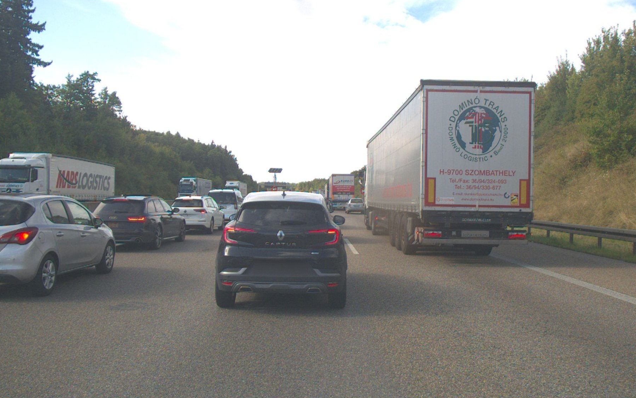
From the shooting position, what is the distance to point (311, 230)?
7.35 m

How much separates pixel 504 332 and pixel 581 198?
25.0 meters

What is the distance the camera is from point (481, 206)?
12.7 meters

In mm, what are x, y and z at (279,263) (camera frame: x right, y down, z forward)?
(-489, 773, 7248)

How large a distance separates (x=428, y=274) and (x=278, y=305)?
542cm

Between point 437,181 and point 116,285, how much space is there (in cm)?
690

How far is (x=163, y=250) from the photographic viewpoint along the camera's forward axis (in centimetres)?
1584

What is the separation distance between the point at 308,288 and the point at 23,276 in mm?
4158

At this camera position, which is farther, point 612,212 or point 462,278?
point 612,212

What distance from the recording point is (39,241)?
833 cm

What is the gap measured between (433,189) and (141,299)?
6852mm

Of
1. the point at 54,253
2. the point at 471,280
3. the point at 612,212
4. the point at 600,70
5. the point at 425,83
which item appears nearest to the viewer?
the point at 54,253

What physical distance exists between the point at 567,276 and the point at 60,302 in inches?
360

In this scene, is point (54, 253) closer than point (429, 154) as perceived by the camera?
Yes

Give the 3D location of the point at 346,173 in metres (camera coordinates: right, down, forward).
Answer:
(3.28, -2.75, 64.39)

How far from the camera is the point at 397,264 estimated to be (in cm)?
1303

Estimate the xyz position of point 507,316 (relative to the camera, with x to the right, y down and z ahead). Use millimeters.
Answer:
(2493, 1472, 7510)

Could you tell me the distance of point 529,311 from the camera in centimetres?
782

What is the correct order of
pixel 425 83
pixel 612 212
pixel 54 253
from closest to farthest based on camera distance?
pixel 54 253 → pixel 425 83 → pixel 612 212

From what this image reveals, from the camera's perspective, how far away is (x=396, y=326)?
22.3 feet

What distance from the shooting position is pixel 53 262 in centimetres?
861

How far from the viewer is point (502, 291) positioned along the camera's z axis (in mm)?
9397
